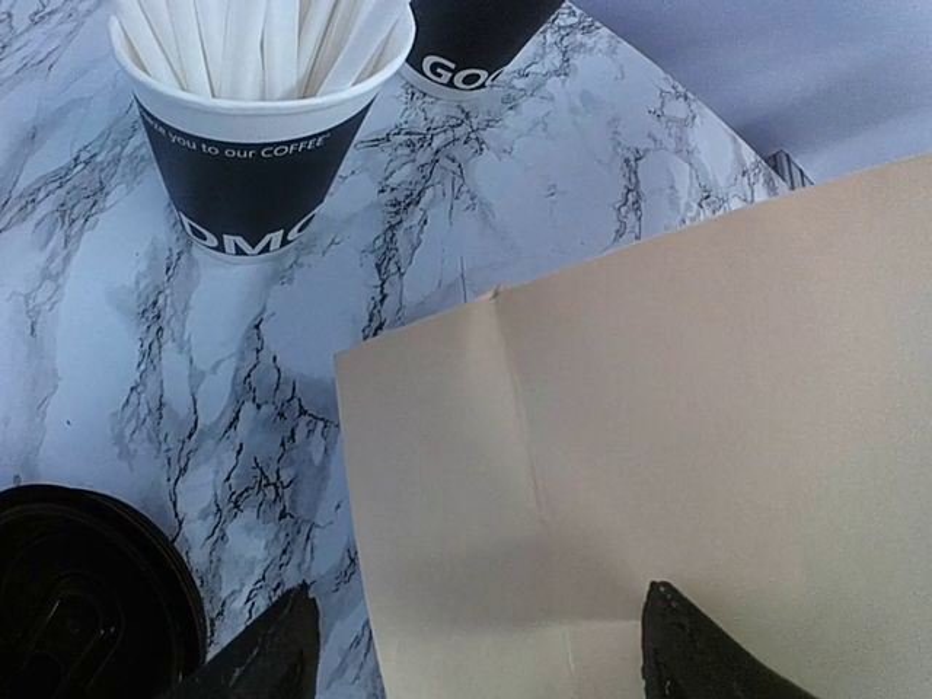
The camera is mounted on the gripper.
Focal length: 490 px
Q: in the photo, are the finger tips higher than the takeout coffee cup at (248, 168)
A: no
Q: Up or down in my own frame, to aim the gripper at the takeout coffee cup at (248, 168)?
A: up
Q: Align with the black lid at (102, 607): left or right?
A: left
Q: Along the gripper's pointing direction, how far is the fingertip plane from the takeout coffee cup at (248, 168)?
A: around 2.7 inches
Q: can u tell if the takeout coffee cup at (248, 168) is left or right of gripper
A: left
